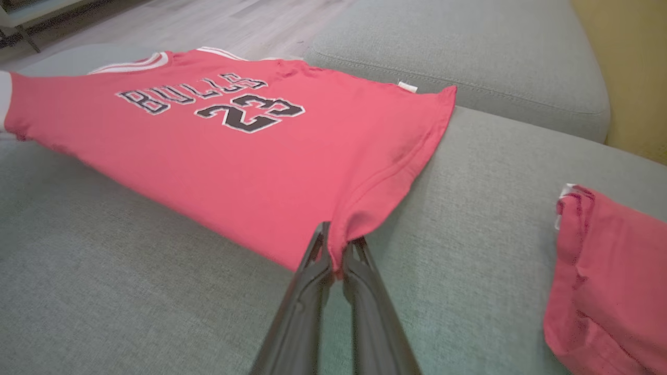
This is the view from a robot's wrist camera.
**what depth is the spot at pixel (510, 232) at**
Roughly 191 millimeters.

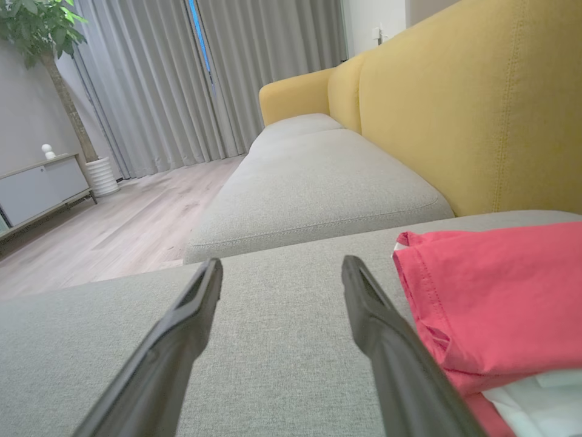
**what depth is the potted plant at (30, 30) at**
Roughly 2411 millimeters.

